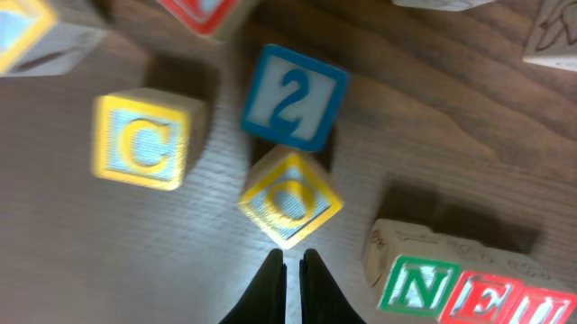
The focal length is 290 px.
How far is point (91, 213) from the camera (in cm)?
14.1
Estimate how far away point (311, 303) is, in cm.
6.4
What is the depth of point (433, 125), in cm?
13.4
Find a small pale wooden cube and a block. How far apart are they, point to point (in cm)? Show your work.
Small pale wooden cube: pixel (552, 44), depth ≈ 11.3 cm
Block: pixel (299, 85), depth ≈ 9.7 cm
Difference in the image plane ≈ 10.1 cm
Depth difference = 11.3 - 9.7 = 1.6 cm
Total distance = √(difference in the image plane² + depth difference²) = √(10.1² + 1.6²) = 10.2 cm
